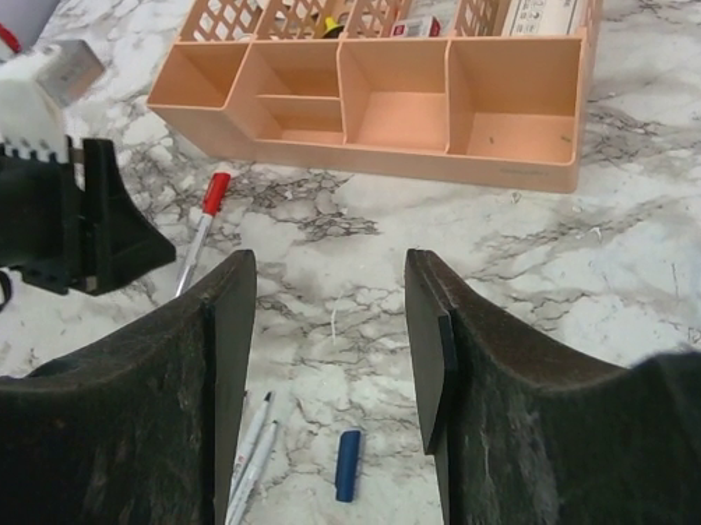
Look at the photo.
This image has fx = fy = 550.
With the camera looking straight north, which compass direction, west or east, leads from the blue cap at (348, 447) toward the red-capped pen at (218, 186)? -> West.
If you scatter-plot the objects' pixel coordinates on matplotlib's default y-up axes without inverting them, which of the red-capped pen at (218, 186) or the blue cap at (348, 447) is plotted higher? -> The blue cap.
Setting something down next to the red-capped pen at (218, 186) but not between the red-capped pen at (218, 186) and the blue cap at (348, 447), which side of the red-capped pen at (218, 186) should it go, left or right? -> Left.
